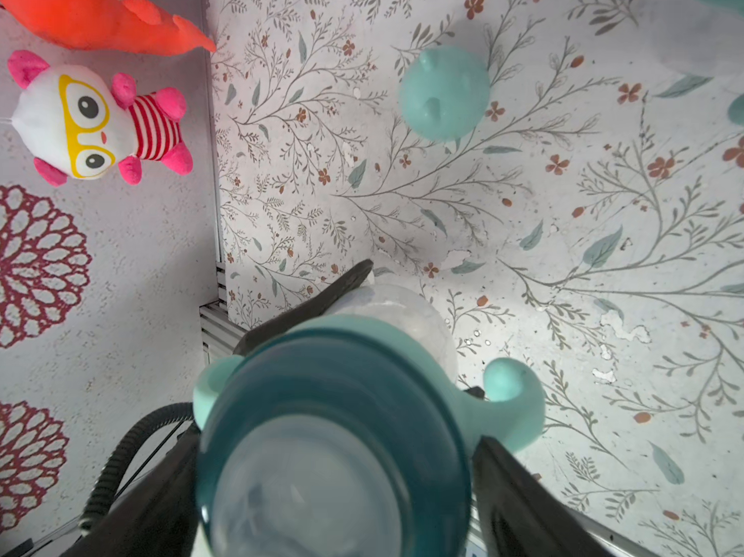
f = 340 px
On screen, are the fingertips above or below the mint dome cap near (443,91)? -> below
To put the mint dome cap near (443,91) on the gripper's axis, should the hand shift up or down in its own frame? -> up
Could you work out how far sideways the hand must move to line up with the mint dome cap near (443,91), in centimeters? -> 7.5 cm right
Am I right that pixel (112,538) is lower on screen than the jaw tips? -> yes
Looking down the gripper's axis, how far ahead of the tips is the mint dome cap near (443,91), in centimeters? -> 21.8 cm
